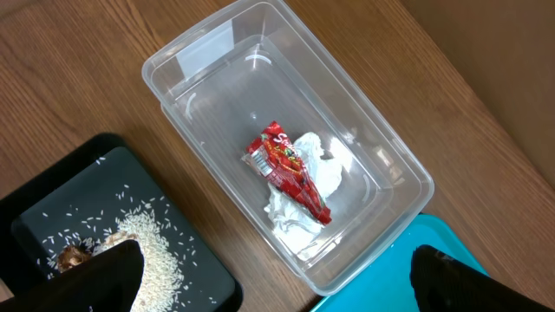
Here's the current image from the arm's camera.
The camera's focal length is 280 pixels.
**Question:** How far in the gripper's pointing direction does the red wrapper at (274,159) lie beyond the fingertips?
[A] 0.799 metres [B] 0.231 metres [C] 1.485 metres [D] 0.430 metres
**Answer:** B

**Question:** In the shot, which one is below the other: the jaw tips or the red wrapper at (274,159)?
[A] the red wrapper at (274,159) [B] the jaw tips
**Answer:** B

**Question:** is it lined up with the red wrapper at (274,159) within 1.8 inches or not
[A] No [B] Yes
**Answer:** A

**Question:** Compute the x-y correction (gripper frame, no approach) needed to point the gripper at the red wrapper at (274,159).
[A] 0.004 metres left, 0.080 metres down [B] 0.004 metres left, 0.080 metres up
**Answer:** A

